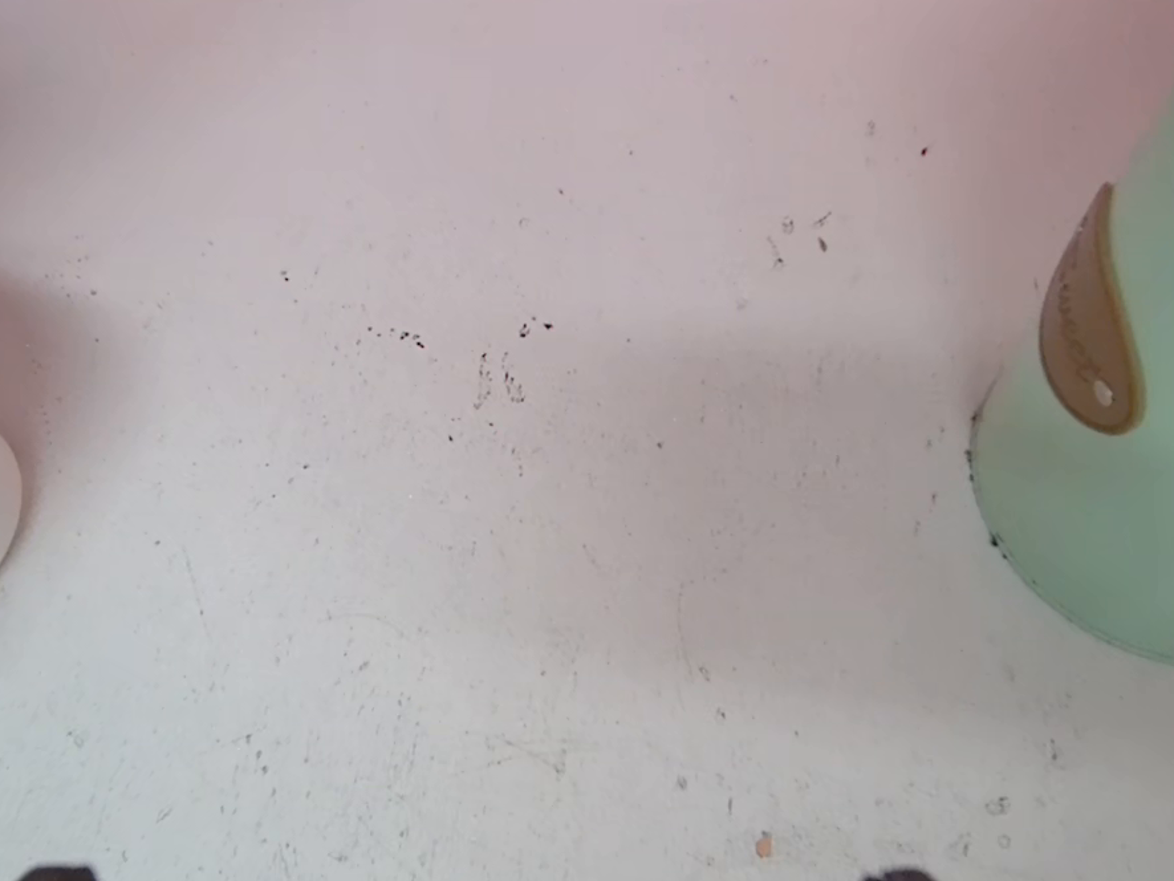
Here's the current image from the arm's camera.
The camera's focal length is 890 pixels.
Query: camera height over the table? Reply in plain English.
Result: The camera is 289 millimetres above the table.
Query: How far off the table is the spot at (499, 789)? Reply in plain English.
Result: Measured up from the table, the spot at (499, 789) is at 0 millimetres.
